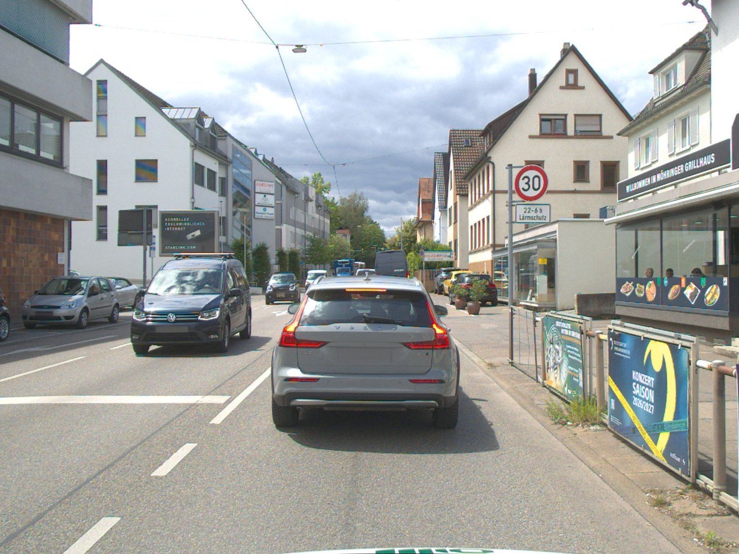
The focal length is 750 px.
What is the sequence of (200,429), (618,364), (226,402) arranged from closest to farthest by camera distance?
(618,364) < (200,429) < (226,402)

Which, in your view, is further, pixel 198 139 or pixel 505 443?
pixel 198 139

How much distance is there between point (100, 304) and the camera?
2277 cm

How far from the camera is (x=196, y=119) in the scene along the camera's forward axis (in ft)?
185

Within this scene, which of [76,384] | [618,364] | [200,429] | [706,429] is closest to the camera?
[706,429]

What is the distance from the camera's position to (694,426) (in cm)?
515

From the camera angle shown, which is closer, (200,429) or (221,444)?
(221,444)

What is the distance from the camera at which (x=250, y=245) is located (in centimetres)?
5664

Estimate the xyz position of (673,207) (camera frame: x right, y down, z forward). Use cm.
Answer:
(627, -138, 1517)

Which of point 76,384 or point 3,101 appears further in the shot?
point 3,101

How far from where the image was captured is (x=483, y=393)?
9.82 metres

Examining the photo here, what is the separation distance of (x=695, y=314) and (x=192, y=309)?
10.1m

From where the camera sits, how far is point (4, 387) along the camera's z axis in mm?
10530

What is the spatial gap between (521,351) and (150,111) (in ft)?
154

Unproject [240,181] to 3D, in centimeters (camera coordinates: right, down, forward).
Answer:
(-1119, -790, 6519)

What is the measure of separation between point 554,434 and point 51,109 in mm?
24585

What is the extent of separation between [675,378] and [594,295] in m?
18.6

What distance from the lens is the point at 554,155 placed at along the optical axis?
41.5 m

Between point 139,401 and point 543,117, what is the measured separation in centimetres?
3633

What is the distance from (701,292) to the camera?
14755mm

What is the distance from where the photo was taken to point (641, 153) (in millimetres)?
34310

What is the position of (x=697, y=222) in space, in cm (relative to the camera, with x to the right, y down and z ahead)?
(817, -130, 1828)

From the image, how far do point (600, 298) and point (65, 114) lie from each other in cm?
1997
